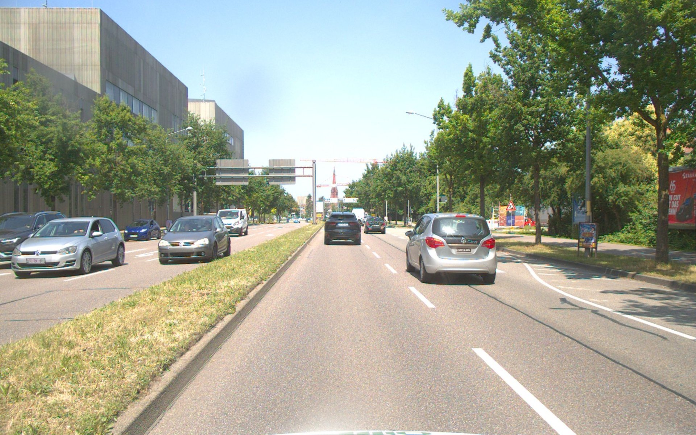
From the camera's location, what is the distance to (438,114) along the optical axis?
35998mm

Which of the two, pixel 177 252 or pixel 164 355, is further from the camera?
pixel 177 252

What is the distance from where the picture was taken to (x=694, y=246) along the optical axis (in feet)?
80.8

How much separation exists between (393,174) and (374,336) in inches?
2571

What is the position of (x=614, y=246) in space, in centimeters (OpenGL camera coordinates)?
(1141, -136, -2563)

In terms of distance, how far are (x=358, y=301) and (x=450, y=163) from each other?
122ft

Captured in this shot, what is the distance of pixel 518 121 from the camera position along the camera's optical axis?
25230 millimetres

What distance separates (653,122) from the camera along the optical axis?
16.5 m

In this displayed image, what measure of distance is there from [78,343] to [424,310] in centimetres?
546

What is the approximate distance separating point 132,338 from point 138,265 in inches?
501

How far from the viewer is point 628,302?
34.4 feet

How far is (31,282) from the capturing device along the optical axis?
13.9 m

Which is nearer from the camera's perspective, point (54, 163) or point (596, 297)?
point (596, 297)

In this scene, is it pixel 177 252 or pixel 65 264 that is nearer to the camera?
pixel 65 264

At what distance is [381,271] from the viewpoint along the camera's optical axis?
16033mm

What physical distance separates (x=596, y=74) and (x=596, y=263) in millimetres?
5461

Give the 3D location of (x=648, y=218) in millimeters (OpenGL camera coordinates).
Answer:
(16327, -227, -32400)

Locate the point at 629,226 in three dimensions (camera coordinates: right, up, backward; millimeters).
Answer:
(15983, -711, -33915)

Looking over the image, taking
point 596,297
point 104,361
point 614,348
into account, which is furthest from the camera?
point 596,297

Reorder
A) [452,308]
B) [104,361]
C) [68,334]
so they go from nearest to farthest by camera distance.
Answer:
[104,361] < [68,334] < [452,308]

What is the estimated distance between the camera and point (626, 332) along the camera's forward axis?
25.7ft

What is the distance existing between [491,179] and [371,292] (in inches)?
1020

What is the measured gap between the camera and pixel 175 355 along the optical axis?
5.38 m
